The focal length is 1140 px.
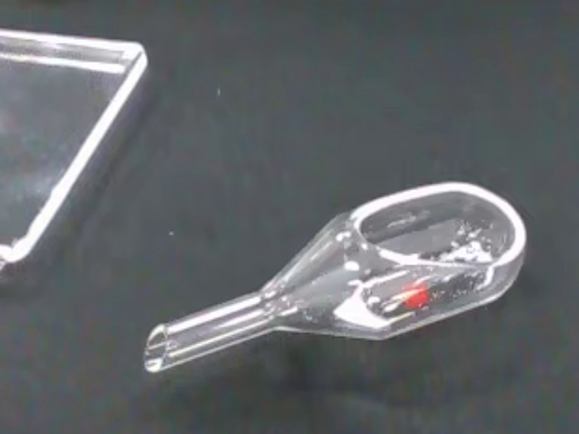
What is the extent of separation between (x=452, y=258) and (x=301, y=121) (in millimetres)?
89

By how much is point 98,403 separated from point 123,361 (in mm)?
14

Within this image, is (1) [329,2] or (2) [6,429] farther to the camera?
(1) [329,2]

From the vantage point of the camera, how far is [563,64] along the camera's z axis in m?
0.36

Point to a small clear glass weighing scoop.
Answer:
(405, 265)

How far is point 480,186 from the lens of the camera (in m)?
0.34

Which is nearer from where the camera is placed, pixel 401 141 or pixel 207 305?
pixel 207 305

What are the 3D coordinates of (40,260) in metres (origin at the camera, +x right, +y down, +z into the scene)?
(-0.075, 0.013, 0.355)

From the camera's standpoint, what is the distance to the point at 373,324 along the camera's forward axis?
305 millimetres

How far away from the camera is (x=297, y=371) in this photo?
0.31 m

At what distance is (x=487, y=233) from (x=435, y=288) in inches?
0.85

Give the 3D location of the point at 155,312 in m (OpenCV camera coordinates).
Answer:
(-0.038, 0.028, 0.331)

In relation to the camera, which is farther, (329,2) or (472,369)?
(329,2)

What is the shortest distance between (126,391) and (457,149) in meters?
0.12

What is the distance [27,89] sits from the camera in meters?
0.41

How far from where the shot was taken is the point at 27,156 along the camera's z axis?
383 millimetres

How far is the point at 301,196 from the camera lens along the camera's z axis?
35.0 centimetres

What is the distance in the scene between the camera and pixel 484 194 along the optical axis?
1.032 ft
